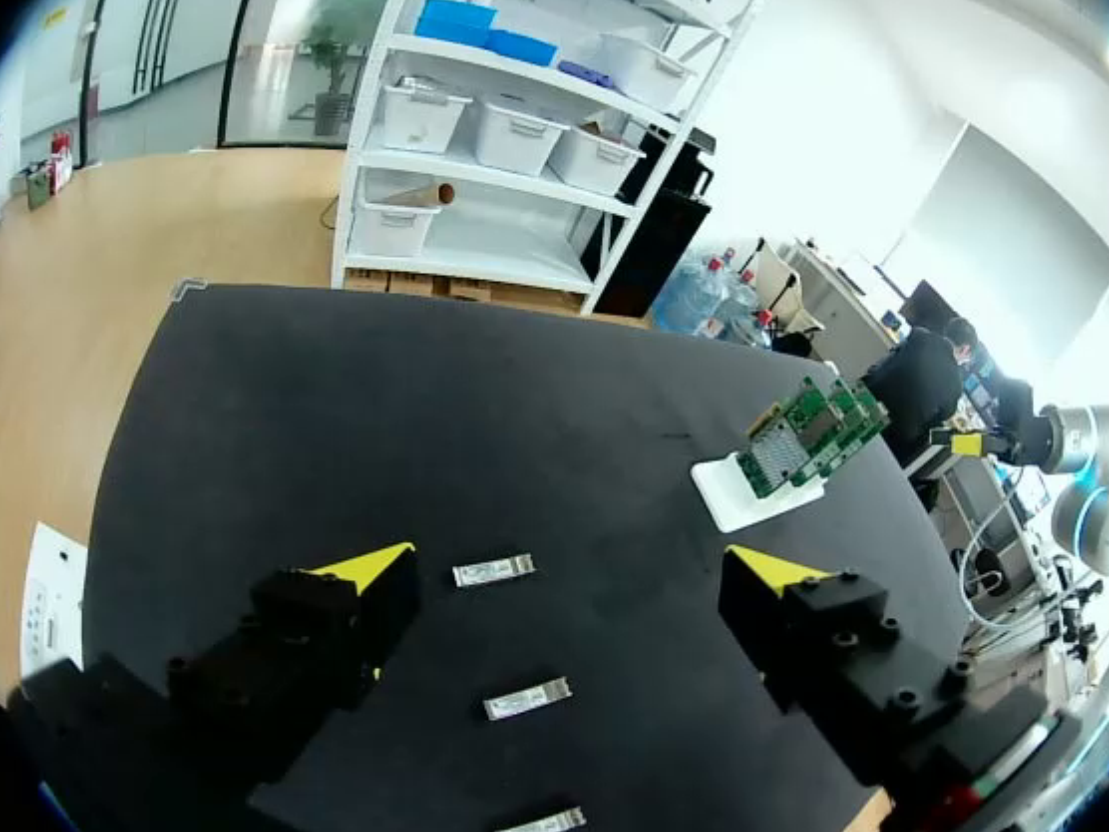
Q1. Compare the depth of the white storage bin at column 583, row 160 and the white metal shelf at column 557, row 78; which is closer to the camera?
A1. The white metal shelf

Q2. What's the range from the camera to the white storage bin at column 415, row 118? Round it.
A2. 107cm

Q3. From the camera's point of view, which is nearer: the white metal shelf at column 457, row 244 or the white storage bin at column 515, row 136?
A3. The white storage bin

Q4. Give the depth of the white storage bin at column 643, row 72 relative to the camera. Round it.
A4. 117cm

